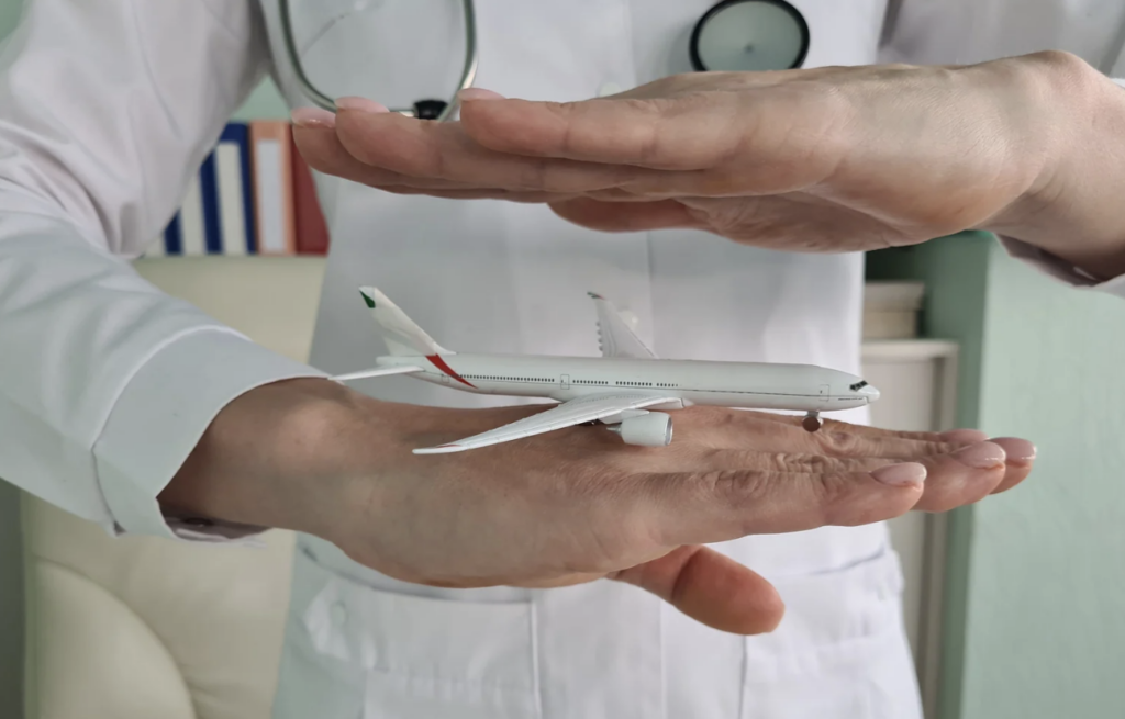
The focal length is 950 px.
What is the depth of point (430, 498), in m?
0.18
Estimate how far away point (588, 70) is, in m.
0.26
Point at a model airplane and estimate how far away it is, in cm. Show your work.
Pixel: (606, 381)
Endpoints: (336, 377), (872, 399)
Size in pixels = sqrt((872 - 336)^2 + (399 - 377)^2) = 536 px
Actual size ≈ 13.2 cm
Depth = focal length * actual size / size in pixels = 950 * 13.2 / 536 = 23.4 cm
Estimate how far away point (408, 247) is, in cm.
26.4
